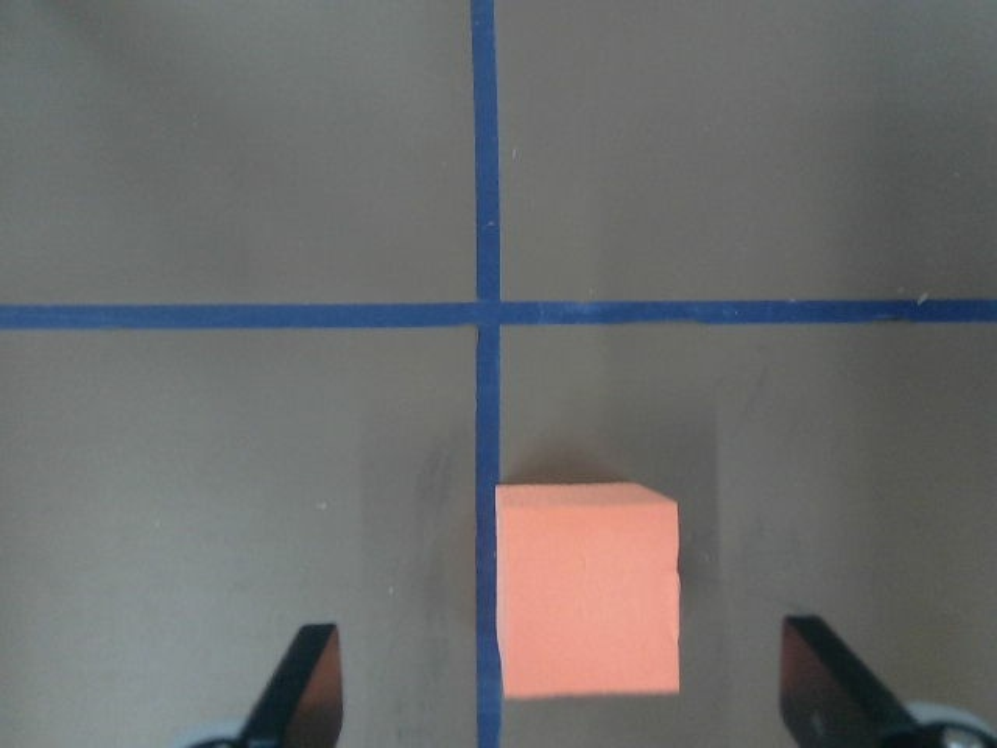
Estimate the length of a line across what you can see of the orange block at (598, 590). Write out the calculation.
True span: about 6.0 cm
Edge pixels: (497, 590), (678, 590)
Span in the image = 678 - 497 = 181 px
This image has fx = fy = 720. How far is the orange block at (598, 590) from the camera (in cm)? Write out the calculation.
Depth = focal length * true span / span in the image = 720 * 6.0 / 181 = 23.9 cm
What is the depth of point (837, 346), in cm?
30.6
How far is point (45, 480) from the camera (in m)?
0.295
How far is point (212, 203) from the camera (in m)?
0.300
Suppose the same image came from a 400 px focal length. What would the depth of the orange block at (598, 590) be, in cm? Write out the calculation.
Depth = focal length * true span / span in the image = 400 * 6.0 / 181 = 13.3 cm
